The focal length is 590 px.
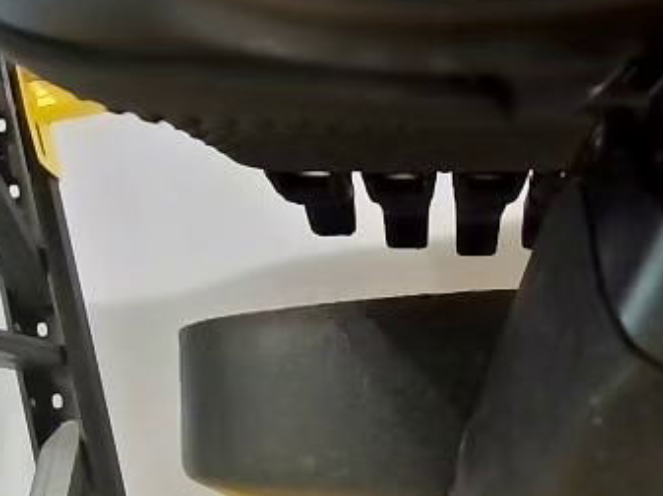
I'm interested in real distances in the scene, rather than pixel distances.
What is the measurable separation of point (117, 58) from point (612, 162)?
0.049 metres

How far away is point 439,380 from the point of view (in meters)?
0.095

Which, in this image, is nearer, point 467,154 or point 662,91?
point 662,91

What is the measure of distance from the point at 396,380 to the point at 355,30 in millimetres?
60

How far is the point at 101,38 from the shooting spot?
59 millimetres

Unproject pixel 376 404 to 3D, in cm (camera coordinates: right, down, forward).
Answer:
(0.7, 2.6, 9.7)

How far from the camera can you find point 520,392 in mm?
71

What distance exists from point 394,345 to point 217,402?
34 millimetres

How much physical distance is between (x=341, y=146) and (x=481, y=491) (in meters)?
0.051

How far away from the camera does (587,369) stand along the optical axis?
6.0 cm

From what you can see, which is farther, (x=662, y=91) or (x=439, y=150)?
(x=439, y=150)

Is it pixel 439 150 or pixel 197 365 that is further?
pixel 197 365

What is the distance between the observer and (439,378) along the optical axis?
0.095m

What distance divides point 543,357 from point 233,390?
5.9 cm

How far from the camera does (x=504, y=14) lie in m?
0.051

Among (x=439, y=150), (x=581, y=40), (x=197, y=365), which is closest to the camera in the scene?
(x=581, y=40)

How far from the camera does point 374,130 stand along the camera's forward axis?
0.071m

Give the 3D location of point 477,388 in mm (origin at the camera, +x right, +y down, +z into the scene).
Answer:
(23, 23, 93)

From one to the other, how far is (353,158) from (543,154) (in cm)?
2.5

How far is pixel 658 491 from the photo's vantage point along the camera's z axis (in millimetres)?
61

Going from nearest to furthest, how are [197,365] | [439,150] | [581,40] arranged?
[581,40], [439,150], [197,365]

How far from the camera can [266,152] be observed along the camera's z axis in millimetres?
82

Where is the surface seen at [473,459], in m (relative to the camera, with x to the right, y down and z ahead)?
(0.020, 0.031, 0.082)
